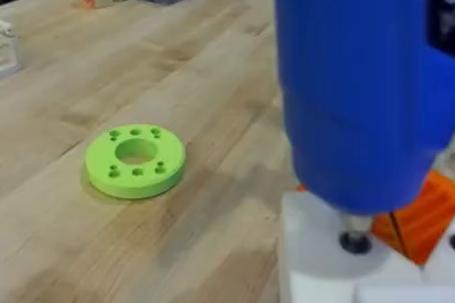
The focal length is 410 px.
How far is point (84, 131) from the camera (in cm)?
42.4
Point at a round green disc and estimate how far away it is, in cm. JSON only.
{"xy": [136, 153], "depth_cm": 39.9}
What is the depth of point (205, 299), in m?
0.30
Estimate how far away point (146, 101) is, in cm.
47.8
